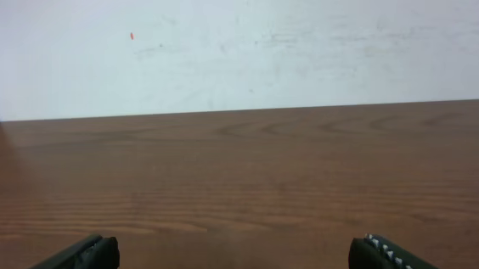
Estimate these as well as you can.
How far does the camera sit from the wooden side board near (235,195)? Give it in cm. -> ~37.4 centimetres
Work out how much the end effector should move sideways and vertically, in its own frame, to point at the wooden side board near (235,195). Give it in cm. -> left 0.1 centimetres, down 14.4 centimetres
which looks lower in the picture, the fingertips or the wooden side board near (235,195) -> the fingertips
